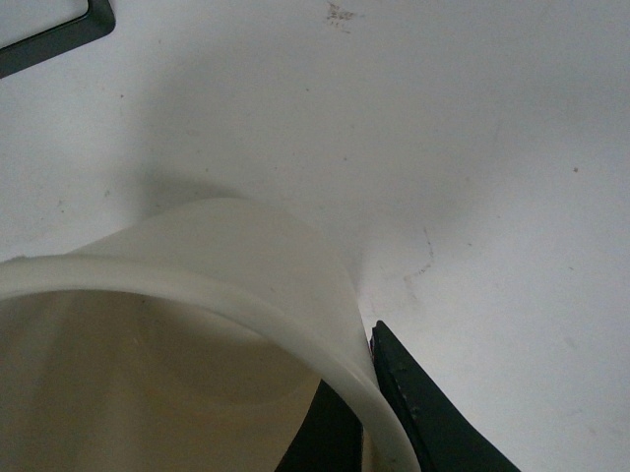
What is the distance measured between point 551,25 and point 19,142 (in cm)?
19.9

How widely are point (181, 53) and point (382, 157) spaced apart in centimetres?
8.2

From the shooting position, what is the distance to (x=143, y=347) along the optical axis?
14.6 centimetres

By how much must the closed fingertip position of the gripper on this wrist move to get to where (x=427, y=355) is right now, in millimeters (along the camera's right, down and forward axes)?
(36, 22, 52)

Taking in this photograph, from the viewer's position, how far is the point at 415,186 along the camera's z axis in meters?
0.145

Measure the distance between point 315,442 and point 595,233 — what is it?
0.138 meters

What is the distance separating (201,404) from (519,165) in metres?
0.148

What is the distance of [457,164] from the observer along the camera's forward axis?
143 millimetres

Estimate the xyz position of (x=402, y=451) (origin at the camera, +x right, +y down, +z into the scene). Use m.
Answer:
(0.014, 0.035, 0.065)

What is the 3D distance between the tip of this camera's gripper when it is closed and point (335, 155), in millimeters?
69

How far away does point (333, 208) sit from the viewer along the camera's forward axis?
14.6 centimetres

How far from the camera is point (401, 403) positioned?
7.1cm

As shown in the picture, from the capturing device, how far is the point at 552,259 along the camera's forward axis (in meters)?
0.147

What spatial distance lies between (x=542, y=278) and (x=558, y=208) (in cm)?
2.7

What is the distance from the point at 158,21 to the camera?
0.140 meters

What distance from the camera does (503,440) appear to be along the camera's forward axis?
157 millimetres

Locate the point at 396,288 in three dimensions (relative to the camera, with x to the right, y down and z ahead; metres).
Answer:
(0.031, 0.018, 0.150)

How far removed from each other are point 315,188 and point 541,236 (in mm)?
87

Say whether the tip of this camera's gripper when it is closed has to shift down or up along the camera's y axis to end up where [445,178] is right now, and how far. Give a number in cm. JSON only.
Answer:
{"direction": "up", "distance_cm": 4.5}

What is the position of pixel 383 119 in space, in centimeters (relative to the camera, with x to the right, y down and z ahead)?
(2.5, -4.4, 14.2)

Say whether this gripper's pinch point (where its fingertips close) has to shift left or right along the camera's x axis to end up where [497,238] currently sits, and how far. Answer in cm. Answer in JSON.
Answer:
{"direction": "right", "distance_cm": 6.0}

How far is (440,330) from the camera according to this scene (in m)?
0.151
